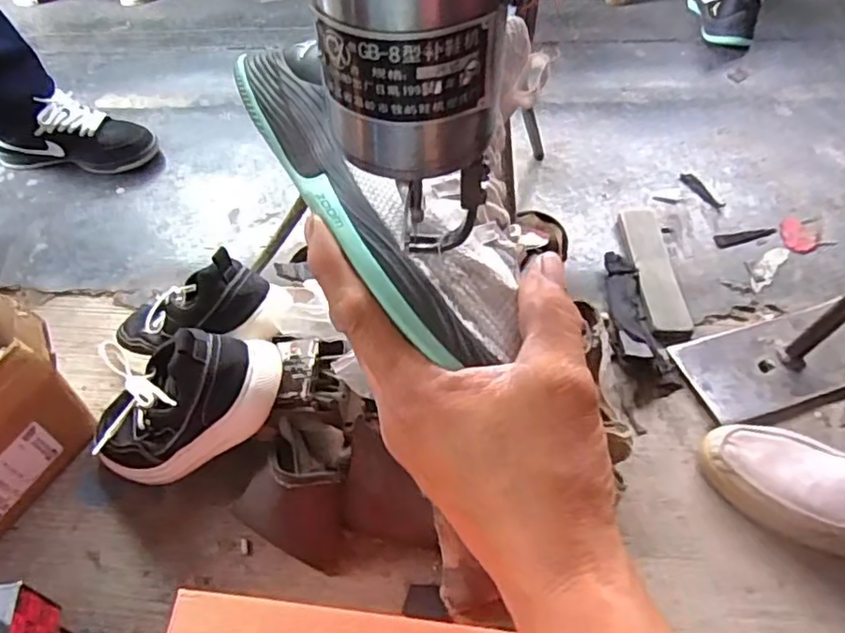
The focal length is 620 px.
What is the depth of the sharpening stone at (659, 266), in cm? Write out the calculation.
Endpoints: (631, 208), (676, 341)
Real size ≈ 18.6 cm
Apparent size = √((676 − 631)² + (341 − 208)²) = 140 px
Depth = focal length × real size ÷ apparent size = 620 × 18.6 ÷ 140 = 82.4 cm
